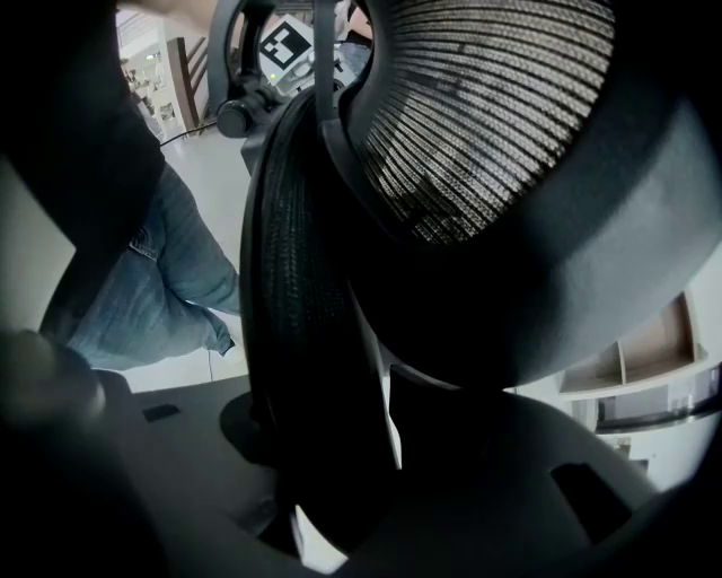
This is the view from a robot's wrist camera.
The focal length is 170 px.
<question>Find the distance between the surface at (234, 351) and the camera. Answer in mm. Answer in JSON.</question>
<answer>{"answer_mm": 830}</answer>
